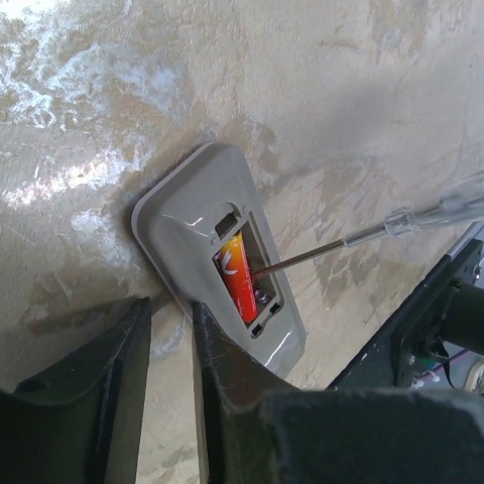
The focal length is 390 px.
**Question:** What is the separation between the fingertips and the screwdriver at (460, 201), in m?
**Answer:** around 0.099 metres

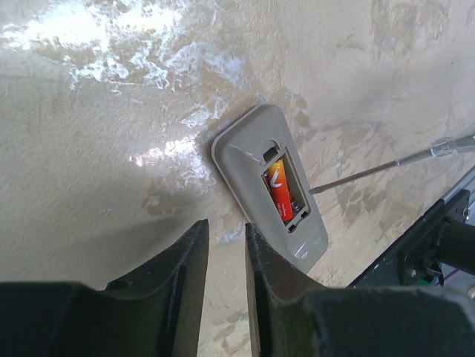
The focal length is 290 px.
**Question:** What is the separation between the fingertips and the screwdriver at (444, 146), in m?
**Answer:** around 0.106 metres

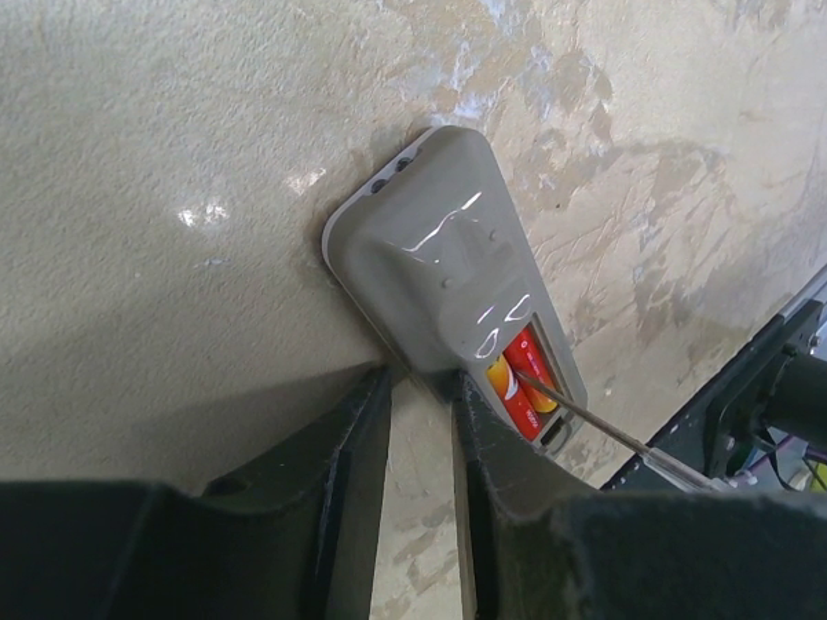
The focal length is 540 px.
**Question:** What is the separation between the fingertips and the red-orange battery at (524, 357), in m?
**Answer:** around 0.036 metres

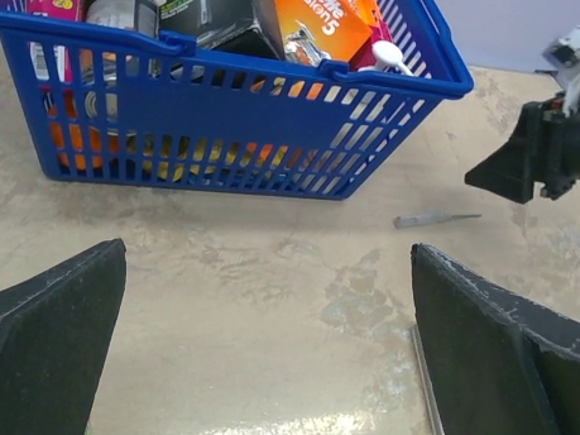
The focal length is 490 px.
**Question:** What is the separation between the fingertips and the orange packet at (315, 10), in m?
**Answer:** around 0.387 metres

